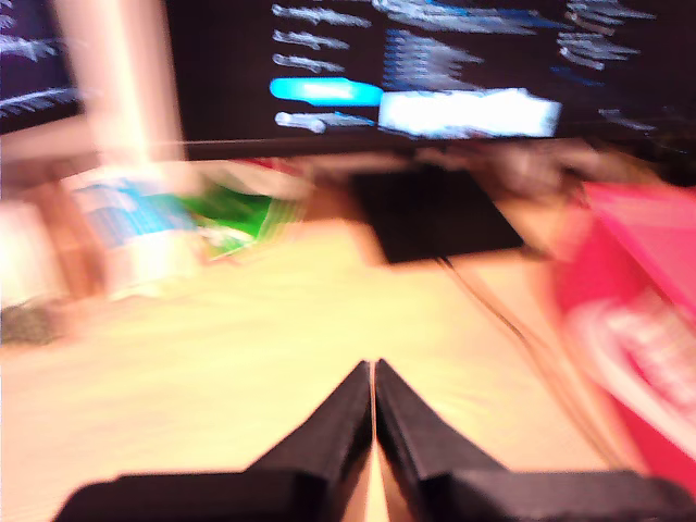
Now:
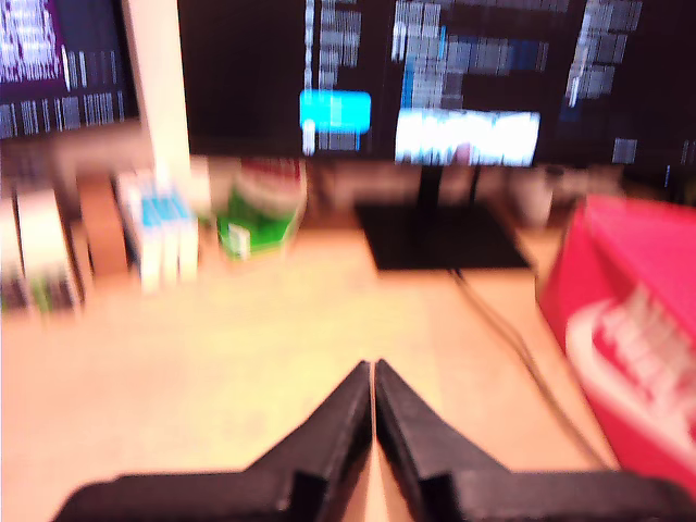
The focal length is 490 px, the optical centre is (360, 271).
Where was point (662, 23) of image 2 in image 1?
out of view
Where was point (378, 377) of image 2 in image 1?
on the gripper
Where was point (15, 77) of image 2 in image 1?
out of view
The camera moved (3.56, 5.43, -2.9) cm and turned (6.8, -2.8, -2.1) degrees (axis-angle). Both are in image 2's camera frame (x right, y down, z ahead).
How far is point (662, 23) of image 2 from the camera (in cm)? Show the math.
Match in image 1: out of view, so can't triangulate
Depth ~ 46.3 cm
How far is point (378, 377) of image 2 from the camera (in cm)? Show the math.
Match in image 1: it moves with the camera, so can't triangulate
Depth ~ 11.8 cm
